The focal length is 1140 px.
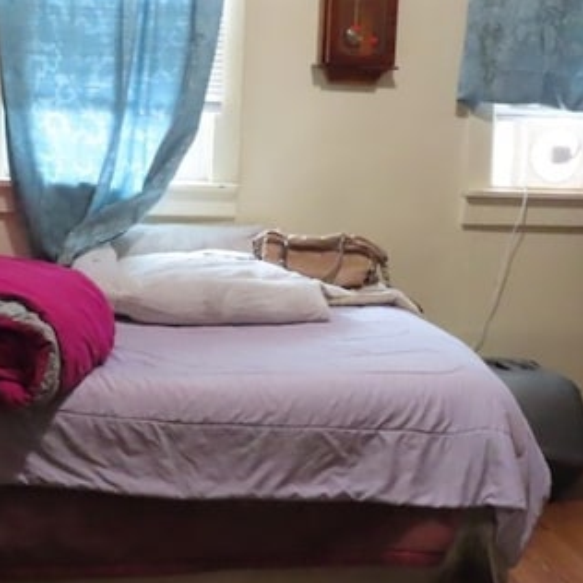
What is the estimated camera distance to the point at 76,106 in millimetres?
3362

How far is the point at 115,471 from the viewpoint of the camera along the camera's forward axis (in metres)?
2.29

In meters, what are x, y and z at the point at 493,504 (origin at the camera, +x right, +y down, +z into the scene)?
(0.41, 0.44, 2.38)

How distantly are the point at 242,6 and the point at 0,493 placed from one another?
187cm

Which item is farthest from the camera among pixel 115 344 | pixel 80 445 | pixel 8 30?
pixel 8 30

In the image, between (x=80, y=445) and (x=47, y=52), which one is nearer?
(x=80, y=445)

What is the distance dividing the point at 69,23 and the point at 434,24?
1175mm

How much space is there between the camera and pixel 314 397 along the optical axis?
2.39 meters

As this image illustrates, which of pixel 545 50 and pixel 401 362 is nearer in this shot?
pixel 401 362

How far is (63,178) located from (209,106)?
530mm

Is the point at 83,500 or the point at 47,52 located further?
the point at 47,52

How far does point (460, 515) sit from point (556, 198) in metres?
1.74

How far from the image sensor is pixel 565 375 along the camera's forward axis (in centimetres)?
401

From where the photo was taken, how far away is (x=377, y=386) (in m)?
2.43

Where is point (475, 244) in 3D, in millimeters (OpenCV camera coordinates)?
(614, -158, 3875)

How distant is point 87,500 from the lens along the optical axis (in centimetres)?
230

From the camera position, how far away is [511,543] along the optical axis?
7.99ft

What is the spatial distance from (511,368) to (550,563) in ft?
2.39

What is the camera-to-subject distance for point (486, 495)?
2.39m

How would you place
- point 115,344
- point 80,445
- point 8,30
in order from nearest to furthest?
point 80,445 → point 115,344 → point 8,30

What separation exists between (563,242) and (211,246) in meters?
1.26

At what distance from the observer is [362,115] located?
3.70 meters

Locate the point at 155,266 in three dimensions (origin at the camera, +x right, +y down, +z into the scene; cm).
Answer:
(-37, -7, 311)
